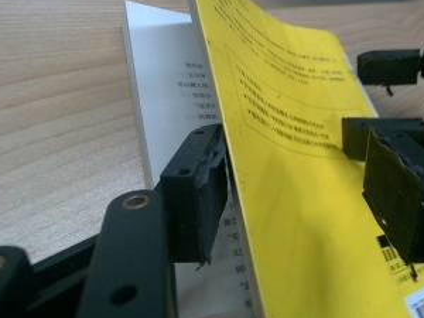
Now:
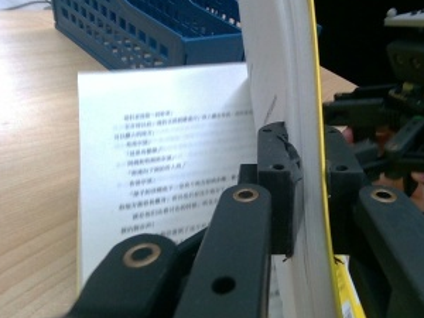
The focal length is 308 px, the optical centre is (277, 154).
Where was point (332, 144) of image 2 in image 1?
on the gripper
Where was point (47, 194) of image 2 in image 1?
[91, 21]
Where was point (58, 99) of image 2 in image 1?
out of view
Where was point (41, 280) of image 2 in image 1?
[74, 129]
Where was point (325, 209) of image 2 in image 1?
moved
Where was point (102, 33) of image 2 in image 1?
out of view
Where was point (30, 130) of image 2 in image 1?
out of view
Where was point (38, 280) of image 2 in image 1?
[70, 127]
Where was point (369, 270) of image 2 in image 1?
on the gripper
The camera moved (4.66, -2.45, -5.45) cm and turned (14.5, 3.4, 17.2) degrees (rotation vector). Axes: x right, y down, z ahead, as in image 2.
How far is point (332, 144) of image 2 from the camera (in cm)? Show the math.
Match in image 1: it moves with the camera, so can't triangulate
Depth by eye ≈ 9.9 cm
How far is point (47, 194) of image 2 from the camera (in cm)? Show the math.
Match in image 1: (91, 21)
Lens distortion: small
Corrected for the turn = (91, 21) rotated by (-14.5, -3.4, -17.2) degrees = (56, 163)
Parallax in y = 163 - 194 = -31 px
Pixels from centre = 163 - 154 = 9 px
Depth = (focal length · move down - pixels from centre · move ahead) / parallax = (308 · (-2.45) - 9 · (-5.45)) / (-31) = (-754.6 - (-49.05)) / (-31) = -705.55 / (-31) = 22.8 cm
